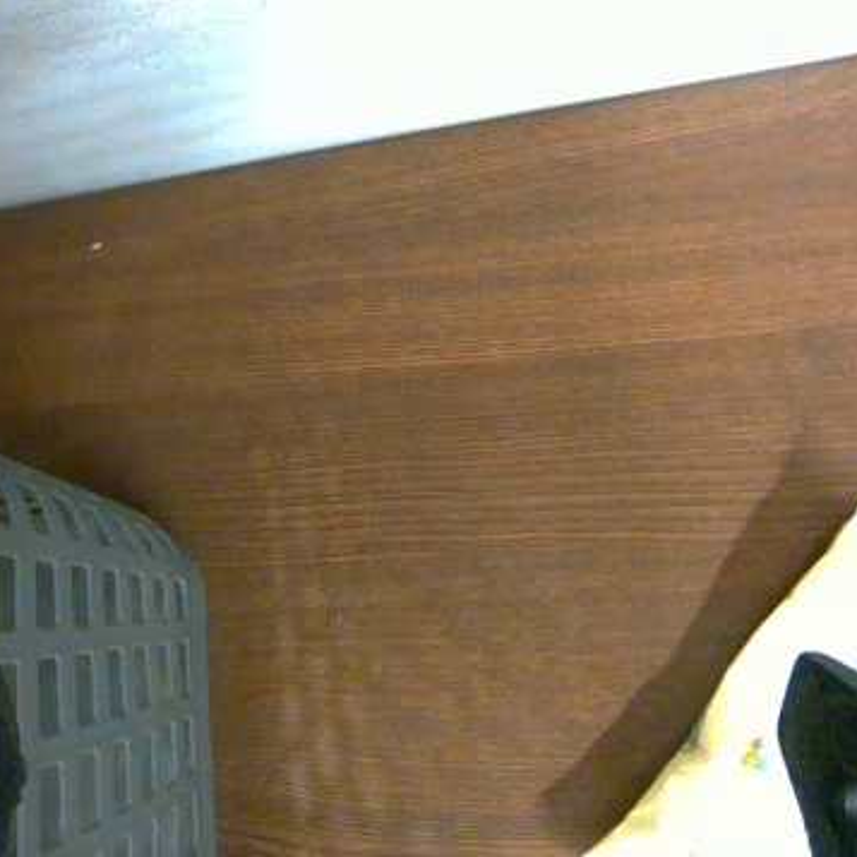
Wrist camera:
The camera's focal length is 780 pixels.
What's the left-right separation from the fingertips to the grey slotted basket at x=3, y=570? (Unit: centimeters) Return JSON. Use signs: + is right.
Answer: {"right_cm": -15.0}
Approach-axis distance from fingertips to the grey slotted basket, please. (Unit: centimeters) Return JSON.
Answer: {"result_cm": 16.7}
